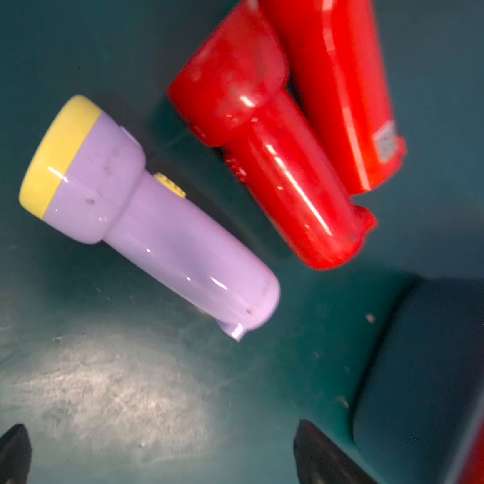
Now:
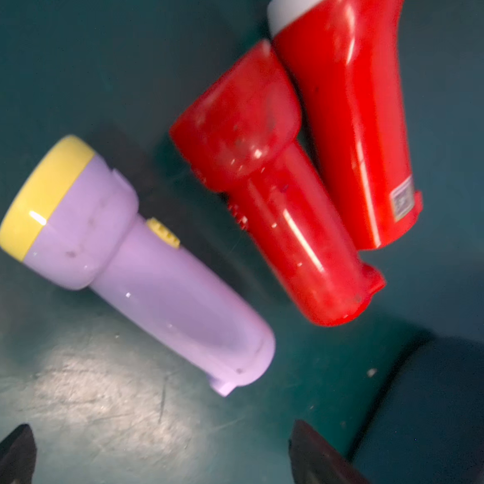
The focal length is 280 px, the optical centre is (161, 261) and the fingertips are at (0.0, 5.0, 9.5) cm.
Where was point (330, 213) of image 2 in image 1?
[321, 159]
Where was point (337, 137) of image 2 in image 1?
[322, 86]
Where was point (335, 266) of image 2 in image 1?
[328, 207]
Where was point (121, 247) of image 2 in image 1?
[131, 199]
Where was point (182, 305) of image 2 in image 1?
[192, 251]
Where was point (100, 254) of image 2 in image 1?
[114, 204]
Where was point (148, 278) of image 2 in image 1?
[159, 227]
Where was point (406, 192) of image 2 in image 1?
[390, 136]
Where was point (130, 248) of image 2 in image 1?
[141, 200]
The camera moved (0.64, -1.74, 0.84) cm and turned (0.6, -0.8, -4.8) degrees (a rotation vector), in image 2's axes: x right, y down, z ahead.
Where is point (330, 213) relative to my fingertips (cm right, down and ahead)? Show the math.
Same point in image 1: (321, 159)
Lens distortion: small, but non-square pixels can throw off triangulation
Estimated depth ≈ 11.8 cm
Right of the camera = (x - centre x) * depth / focal length = (330 - 161) * 11.8 / 280 = 7.1 cm
Down from the camera = (y - centre y) * depth / focal length = (213 - 261) * 11.8 / 280 = -2.0 cm
Offset = (right, down, depth) - fingertips = (7.1, -2.0, 11.8) - (0.0, 5.0, 9.5) = (7.1, -7.0, 2.3) cm
Would closing now pinch that exact spot? no
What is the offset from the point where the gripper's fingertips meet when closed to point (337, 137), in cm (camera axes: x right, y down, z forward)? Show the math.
Same point in image 1: (322, 86)
Lens distortion: small, but non-square pixels can throw off triangulation
Estimated depth ≈ 12.0 cm
Right of the camera ≈ 7.6 cm
Down from the camera ≈ -5.0 cm
Offset = (right, down, depth) - fingertips = (7.6, -5.0, 12.0) - (0.0, 5.0, 9.5) = (7.6, -10.0, 2.5) cm
Would closing now pinch that exact spot? no
